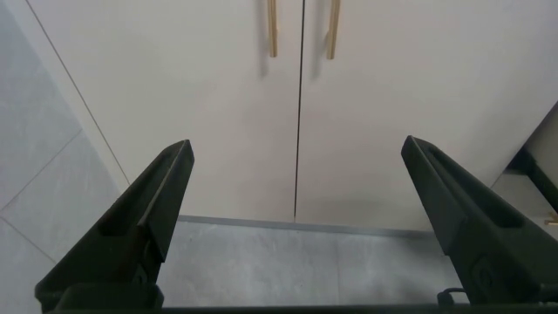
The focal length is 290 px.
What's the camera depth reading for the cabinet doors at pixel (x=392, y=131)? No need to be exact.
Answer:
47 cm.
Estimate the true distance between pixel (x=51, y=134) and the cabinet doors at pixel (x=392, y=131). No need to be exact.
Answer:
56 cm.
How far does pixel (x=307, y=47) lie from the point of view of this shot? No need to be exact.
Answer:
39 cm.
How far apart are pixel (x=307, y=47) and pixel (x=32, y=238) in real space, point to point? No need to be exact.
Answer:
51 cm.
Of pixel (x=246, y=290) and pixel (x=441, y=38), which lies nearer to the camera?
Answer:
Pixel (x=441, y=38).
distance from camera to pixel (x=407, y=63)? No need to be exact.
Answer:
39 cm.
